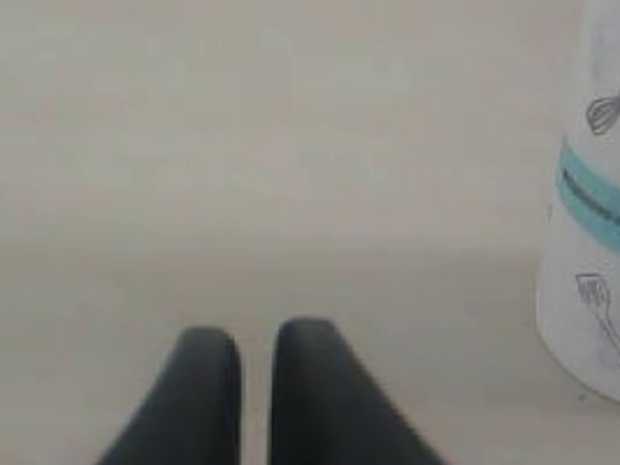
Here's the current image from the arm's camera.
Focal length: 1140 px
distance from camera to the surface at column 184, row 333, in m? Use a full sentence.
The surface at column 184, row 333 has a depth from the camera of 0.377 metres.

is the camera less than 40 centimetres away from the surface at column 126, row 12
nope

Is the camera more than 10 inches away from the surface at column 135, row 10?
yep

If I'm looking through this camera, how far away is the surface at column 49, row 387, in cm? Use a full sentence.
The surface at column 49, row 387 has a depth from the camera of 35.9 centimetres.

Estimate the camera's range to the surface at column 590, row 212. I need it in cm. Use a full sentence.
The surface at column 590, row 212 sits 35.2 centimetres from the camera.

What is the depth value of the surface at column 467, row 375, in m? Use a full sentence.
The distance between the lens and the surface at column 467, row 375 is 0.375 metres.

